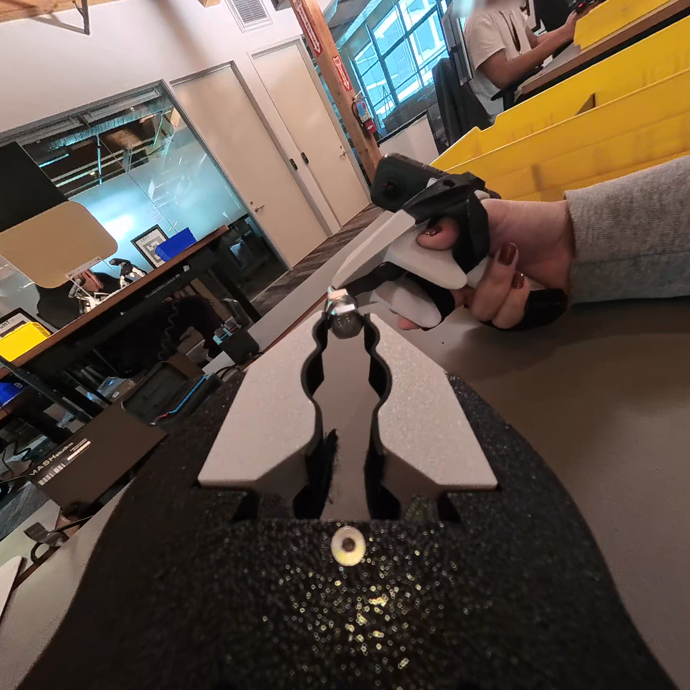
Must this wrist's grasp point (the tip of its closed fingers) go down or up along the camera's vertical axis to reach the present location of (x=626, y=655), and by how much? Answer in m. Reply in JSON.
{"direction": "down", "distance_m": 0.060}

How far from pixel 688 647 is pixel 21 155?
5.670ft

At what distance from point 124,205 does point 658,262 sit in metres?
4.122

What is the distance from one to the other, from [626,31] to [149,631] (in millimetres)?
1837

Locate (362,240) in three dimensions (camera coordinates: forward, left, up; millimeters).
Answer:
(691, -41, 249)

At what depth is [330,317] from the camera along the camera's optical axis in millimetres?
135

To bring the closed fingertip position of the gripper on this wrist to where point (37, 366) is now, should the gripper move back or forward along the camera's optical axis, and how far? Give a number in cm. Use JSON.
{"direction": "forward", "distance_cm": 105.4}

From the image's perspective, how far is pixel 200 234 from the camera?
11.698ft

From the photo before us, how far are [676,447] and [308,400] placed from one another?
0.166 meters

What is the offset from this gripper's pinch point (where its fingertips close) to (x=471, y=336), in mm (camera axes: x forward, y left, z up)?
(98, -109, -8)

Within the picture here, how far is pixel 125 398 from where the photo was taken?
321 millimetres

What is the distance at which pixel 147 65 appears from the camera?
3.057 metres

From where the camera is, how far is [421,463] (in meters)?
0.067

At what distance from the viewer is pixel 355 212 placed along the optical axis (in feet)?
16.301

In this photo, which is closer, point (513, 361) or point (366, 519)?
point (366, 519)

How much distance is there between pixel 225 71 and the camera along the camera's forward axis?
3.556 m

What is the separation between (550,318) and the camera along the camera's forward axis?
0.645ft

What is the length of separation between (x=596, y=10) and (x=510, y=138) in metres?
1.442

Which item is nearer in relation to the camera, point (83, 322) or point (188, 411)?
point (188, 411)

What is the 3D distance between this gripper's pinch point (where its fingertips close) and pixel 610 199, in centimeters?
16.3

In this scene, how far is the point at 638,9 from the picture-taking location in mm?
1087

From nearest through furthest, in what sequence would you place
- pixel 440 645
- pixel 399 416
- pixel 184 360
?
1. pixel 440 645
2. pixel 399 416
3. pixel 184 360

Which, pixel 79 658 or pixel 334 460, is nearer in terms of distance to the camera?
pixel 79 658

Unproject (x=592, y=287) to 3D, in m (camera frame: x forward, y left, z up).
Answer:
(0.187, -0.160, 0.037)

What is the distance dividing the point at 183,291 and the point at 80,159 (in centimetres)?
178.1

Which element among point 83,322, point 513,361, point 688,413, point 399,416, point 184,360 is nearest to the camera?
point 399,416

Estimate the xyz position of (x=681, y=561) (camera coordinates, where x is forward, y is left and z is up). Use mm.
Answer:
(104, -121, -78)
